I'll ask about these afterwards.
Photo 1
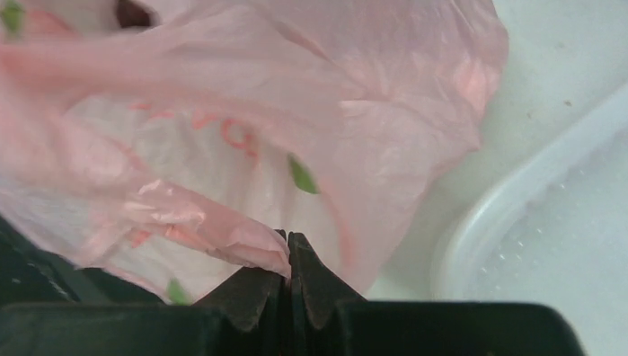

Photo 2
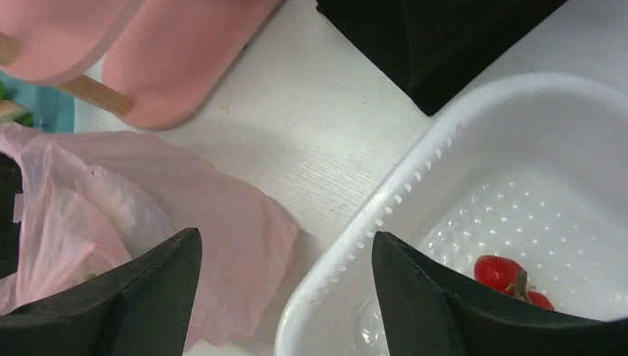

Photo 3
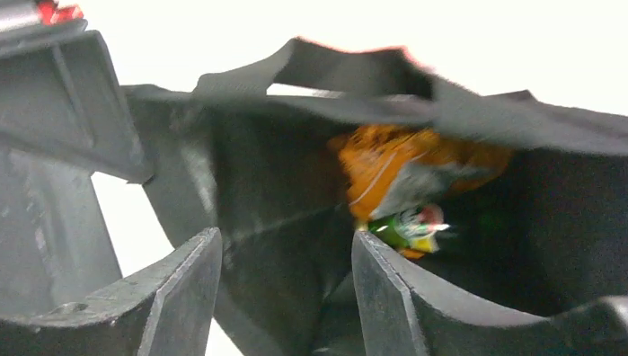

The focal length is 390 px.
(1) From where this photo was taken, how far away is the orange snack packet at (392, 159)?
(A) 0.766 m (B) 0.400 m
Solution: B
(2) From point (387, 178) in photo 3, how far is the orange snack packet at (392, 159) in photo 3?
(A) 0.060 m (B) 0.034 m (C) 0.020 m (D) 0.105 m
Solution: C
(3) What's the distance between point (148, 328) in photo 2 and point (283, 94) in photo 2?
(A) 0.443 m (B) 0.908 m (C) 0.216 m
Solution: A
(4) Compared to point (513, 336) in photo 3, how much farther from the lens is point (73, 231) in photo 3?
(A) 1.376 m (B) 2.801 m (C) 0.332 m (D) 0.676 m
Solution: C
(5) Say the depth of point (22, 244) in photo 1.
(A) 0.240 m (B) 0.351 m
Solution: B
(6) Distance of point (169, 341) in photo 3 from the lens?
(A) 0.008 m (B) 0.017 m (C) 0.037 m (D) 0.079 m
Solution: D
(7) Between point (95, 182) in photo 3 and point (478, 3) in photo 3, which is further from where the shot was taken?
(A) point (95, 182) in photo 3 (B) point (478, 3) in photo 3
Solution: B
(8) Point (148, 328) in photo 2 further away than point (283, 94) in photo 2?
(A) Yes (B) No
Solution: B
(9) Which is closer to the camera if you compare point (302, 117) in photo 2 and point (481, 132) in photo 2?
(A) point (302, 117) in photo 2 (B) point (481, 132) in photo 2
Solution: B
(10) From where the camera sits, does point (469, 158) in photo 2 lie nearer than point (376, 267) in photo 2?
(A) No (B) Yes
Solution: A
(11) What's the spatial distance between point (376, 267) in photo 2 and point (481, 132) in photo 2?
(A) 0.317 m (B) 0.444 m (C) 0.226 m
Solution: C
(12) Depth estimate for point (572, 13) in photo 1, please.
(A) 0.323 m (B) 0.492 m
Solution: A
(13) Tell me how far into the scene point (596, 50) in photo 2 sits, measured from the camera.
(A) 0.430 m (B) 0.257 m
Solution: A
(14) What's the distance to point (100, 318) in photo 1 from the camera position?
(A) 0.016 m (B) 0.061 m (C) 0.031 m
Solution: C
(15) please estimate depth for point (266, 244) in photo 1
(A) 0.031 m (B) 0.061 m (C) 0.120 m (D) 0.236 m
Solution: C
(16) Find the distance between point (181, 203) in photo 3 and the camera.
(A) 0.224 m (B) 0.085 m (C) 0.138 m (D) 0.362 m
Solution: A
